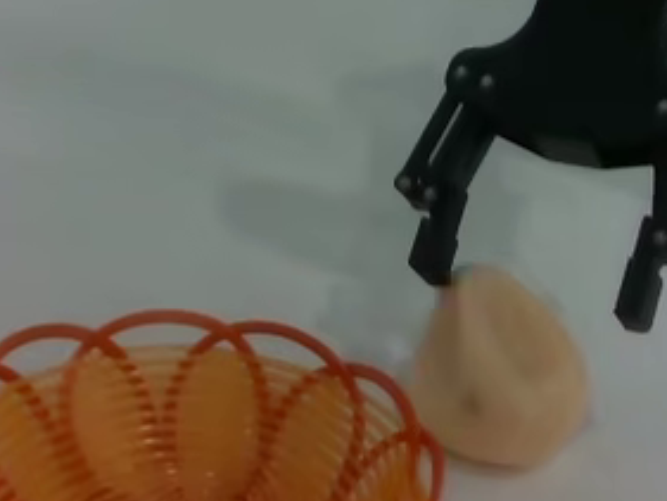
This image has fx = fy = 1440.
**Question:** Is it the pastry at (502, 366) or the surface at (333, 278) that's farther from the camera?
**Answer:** The surface at (333, 278).

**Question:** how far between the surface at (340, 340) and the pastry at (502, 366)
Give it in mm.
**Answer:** 74 millimetres.

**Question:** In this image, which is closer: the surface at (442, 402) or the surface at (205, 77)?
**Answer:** The surface at (442, 402).

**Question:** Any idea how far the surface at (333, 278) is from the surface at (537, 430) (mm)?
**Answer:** 119 millimetres.

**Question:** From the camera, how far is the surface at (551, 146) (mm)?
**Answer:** 454 millimetres.

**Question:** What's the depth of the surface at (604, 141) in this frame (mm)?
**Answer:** 444 millimetres.

